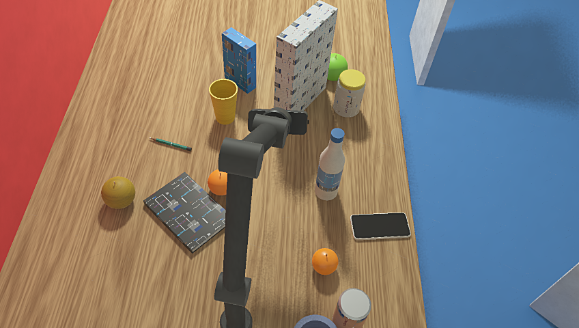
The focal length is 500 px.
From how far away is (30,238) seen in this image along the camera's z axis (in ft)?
3.863

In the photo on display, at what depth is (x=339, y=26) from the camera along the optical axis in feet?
5.595

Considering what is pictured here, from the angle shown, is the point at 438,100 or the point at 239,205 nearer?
the point at 239,205

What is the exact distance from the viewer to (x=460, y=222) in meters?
2.206

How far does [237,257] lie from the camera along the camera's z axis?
84.4 cm

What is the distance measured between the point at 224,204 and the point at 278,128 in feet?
1.525

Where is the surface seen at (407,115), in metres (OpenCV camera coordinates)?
(0.605, -0.246, 2.569)

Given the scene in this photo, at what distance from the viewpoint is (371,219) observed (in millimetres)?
1249

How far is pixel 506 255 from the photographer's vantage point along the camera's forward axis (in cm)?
212.1

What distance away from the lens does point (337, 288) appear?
1.146 m

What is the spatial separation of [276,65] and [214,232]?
1.475ft

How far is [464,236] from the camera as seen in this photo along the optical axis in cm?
216.4

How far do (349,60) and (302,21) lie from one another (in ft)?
1.264

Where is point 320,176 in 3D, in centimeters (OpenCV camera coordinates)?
(7.5, 3.1, 122.2)

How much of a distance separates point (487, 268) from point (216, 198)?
1.336 m

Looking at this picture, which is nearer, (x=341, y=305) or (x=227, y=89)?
(x=341, y=305)

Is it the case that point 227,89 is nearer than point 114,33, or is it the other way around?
point 227,89

